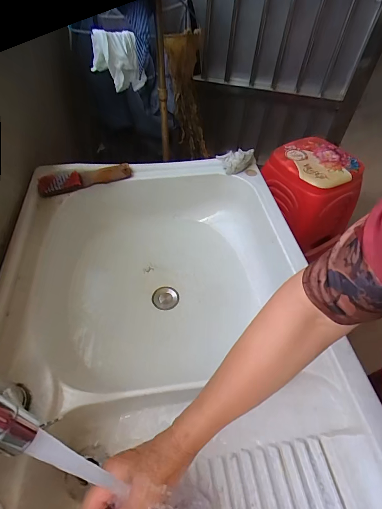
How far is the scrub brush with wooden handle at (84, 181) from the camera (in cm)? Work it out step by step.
Opposite edges: (37, 188), (130, 167)
Actual size ~ 23.1 cm
Apparent size = sqrt((130 - 37)**2 + (188 - 167)**2) = 95 px
Focal length ~ 300 px
Distance = focal length * actual size / apparent size = 300 * 23.1 / 95 = 72.9 cm
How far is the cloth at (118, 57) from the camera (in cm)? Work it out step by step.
Opposite edges: (118, 31), (118, 93)
Actual size ~ 15.8 cm
Apparent size = 93 - 31 = 62 px
Distance = focal length * actual size / apparent size = 300 * 15.8 / 62 = 76.5 cm
